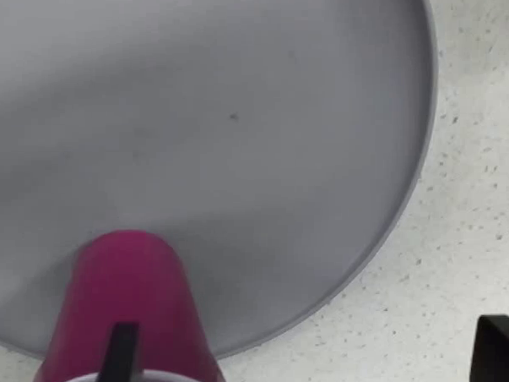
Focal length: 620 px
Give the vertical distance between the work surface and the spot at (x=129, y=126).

about 0.000 meters

